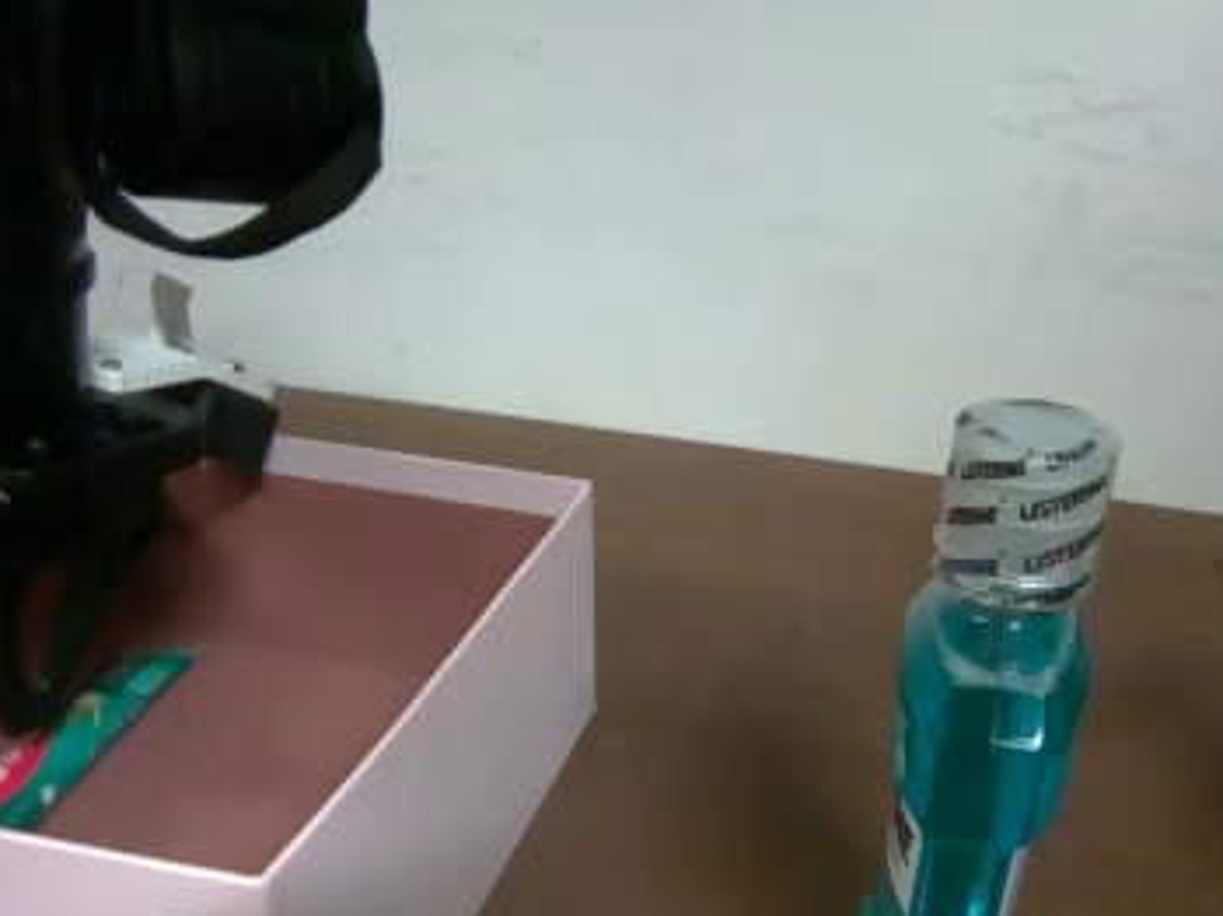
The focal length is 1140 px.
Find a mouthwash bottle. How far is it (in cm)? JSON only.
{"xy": [994, 676], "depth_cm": 21.2}
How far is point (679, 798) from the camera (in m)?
0.38
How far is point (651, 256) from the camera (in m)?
0.61
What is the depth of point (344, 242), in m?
0.64
